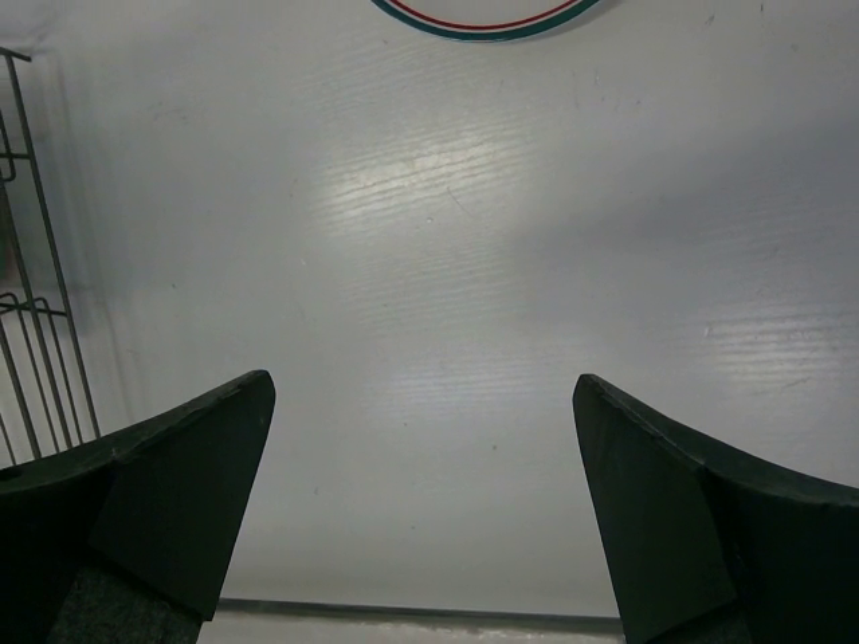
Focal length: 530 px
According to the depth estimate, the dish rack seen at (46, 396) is 17.3 inches from the camera.
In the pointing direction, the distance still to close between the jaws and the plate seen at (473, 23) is 7.6 inches.
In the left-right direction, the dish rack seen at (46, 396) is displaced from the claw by 12.9 inches to the left.
